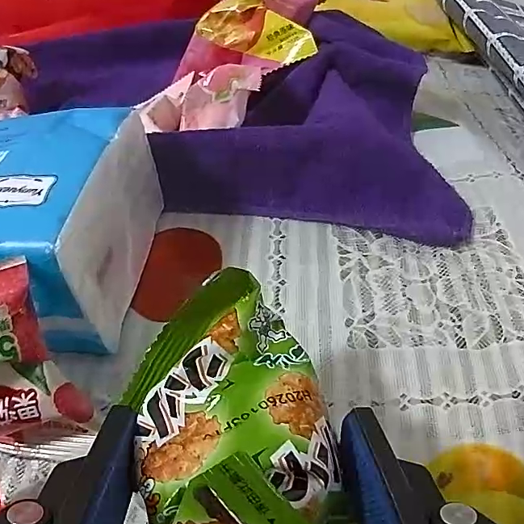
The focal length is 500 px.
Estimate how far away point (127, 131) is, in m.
0.174
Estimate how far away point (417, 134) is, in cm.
25.0
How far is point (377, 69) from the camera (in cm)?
23.1
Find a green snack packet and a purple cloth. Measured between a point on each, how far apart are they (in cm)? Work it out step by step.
Green snack packet: pixel (238, 455), depth: about 9.1 cm
Purple cloth: pixel (323, 145), depth: about 19.4 cm
Offset across the image: about 9.6 cm
Depth offset = 19.4 - 9.1 = 10.3 cm
Total distance = sqrt(offset across the image^2 + depth offset^2) = sqrt(9.6^2 + 10.3^2) = 14.1 cm
